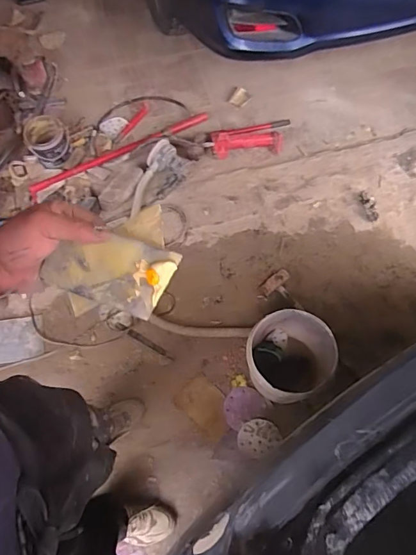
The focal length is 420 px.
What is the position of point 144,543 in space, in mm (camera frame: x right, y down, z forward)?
(-189, 786, 1249)

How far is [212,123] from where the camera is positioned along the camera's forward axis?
1.972 metres

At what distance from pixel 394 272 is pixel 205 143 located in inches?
37.30

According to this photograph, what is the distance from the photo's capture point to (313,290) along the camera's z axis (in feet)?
5.232

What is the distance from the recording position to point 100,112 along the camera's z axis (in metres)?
2.089

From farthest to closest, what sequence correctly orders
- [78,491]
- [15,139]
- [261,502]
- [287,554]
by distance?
1. [15,139]
2. [261,502]
3. [287,554]
4. [78,491]

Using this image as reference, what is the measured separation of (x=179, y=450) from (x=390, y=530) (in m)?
0.713

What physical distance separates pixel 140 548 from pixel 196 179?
1363 millimetres

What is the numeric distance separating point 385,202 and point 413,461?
127.8 cm

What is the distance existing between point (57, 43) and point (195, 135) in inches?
42.39

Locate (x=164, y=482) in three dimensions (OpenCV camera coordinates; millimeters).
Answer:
(-136, 644, 1327)

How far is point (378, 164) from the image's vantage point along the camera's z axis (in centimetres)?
183.0

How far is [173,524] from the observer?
1.258 metres

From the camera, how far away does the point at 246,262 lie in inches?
65.31

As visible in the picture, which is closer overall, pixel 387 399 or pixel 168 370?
pixel 387 399

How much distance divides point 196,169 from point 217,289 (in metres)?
0.568

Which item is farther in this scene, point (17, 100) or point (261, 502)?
point (17, 100)

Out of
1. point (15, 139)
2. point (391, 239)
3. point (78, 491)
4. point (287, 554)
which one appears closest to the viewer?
point (78, 491)

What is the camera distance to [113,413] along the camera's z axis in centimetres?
136.7

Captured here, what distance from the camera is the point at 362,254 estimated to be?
1.655 meters

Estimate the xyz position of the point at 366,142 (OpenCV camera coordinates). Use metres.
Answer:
(0.709, -0.603, 1.886)

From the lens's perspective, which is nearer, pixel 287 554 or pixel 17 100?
pixel 287 554

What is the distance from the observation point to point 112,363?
4.893 ft
